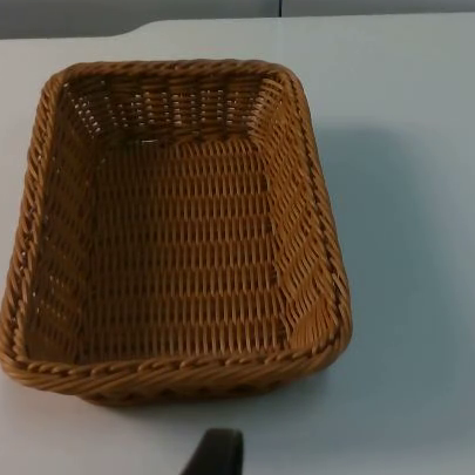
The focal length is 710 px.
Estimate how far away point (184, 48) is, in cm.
70.2
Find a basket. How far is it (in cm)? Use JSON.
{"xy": [176, 271], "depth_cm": 50.2}
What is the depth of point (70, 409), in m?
0.438
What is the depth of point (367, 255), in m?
0.523
